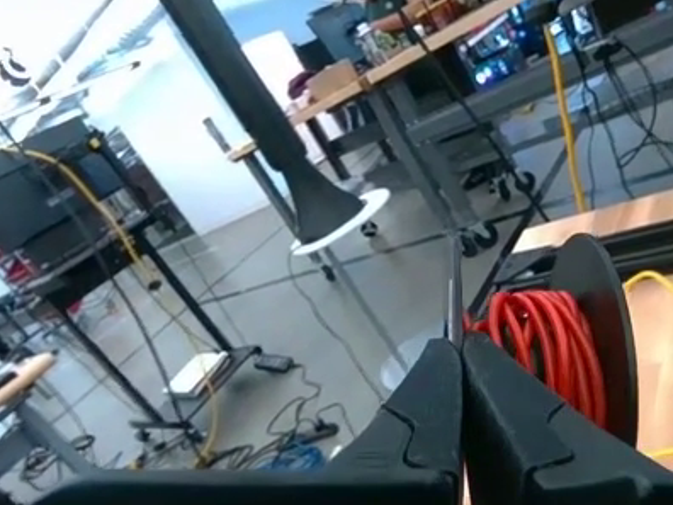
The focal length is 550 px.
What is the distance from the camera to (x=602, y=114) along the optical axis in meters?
1.952

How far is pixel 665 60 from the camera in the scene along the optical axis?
1.897m

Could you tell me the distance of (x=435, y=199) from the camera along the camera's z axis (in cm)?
257.2

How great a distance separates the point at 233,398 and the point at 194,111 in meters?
3.723

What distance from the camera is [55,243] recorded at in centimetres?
246.7

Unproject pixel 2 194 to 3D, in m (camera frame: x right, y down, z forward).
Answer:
(-1.293, -0.225, 2.343)

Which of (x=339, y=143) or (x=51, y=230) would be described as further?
(x=339, y=143)

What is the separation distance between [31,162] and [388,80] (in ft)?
4.889

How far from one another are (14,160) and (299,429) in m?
1.562

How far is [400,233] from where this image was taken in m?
3.526

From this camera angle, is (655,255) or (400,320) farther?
(400,320)

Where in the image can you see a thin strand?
[454,300]

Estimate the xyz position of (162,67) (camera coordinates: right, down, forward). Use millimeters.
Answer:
(-1658, -1795, 5627)

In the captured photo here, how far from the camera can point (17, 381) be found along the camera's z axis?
76.82 inches

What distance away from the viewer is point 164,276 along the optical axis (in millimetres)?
2740

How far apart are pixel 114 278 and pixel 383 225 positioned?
5.923ft

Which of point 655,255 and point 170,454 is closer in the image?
point 655,255

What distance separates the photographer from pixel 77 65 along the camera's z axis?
5.681 metres
